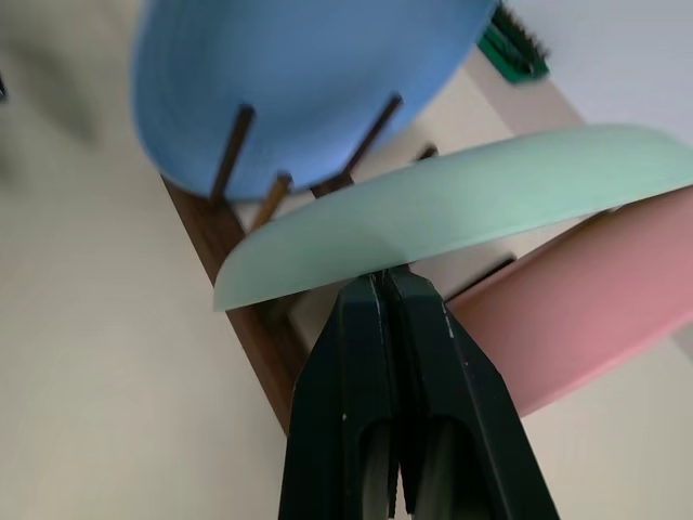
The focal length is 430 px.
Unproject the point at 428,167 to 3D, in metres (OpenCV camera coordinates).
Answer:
(0.021, -0.022, 0.103)

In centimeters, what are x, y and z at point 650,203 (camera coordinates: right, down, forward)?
(7.8, -1.4, 10.6)

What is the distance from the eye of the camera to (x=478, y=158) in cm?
10.1

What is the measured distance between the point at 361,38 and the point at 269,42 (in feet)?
0.192

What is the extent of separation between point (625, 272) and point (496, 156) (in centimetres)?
4.0

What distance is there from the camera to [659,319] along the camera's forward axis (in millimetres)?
91

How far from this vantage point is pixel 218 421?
21.3cm

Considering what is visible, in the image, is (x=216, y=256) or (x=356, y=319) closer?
(x=356, y=319)

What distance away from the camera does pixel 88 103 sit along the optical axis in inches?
10.31

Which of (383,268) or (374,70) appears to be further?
(374,70)

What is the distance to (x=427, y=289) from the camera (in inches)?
3.05

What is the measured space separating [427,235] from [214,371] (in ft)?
0.560

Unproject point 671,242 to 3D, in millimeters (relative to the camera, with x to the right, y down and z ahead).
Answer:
(76, -4, 97)

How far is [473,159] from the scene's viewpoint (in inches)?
3.96

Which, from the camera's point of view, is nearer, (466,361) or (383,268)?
(466,361)

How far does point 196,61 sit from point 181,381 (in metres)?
0.151

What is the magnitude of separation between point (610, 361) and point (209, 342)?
191 mm

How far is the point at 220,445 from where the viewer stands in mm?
208

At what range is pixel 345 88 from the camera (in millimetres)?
256

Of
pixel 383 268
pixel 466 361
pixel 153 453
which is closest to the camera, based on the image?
pixel 466 361

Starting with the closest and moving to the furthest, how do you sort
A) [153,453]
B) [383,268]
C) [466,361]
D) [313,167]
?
[466,361] → [383,268] → [153,453] → [313,167]

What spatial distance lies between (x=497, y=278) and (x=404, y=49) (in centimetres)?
18.8

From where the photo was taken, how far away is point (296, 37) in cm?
20.7
